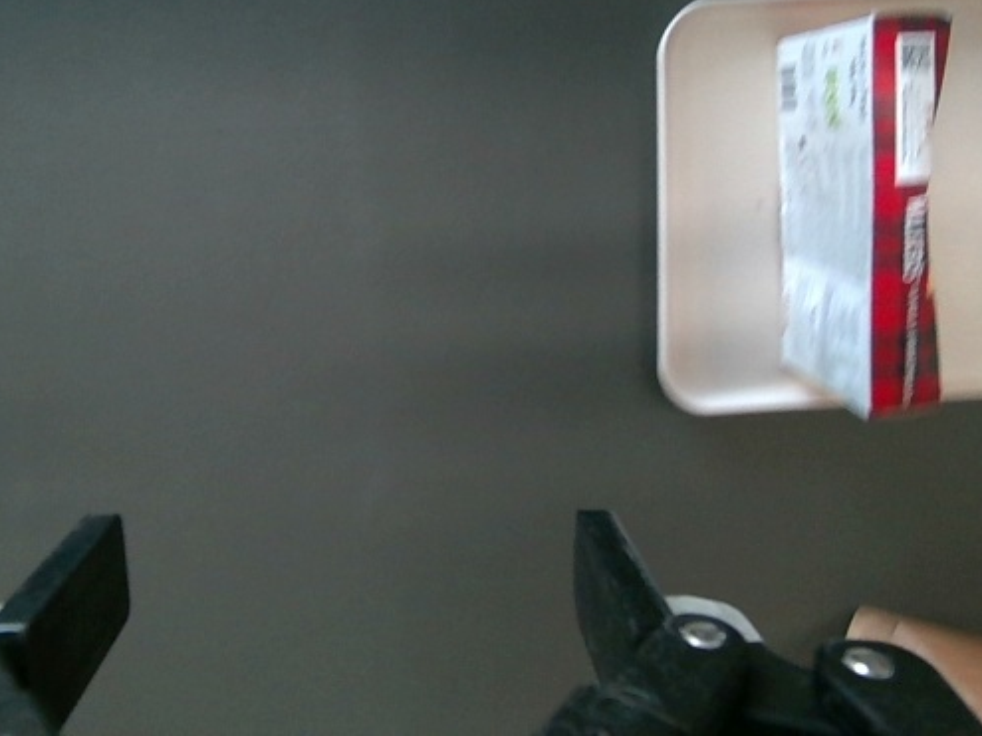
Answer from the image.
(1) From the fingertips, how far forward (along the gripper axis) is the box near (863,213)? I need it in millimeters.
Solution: 262 millimetres
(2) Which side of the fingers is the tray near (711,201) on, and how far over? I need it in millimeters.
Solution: 219 millimetres to the right
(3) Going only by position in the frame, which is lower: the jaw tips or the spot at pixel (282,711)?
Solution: the spot at pixel (282,711)
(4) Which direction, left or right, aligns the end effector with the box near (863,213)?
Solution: right
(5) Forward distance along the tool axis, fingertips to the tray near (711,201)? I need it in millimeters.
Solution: 352 millimetres
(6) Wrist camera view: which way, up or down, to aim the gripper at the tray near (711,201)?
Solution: up
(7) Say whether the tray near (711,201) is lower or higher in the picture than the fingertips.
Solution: higher
